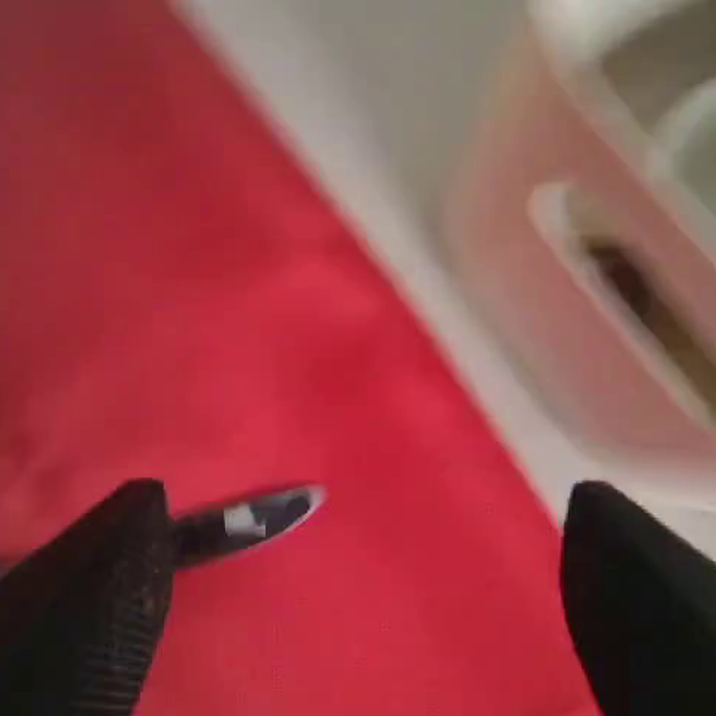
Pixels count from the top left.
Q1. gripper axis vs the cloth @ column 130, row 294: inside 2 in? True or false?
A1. false

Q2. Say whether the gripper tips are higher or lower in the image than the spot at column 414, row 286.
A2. lower

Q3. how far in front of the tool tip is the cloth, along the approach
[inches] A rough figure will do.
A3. about 6 in

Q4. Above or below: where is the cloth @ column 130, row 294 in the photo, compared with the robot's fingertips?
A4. above

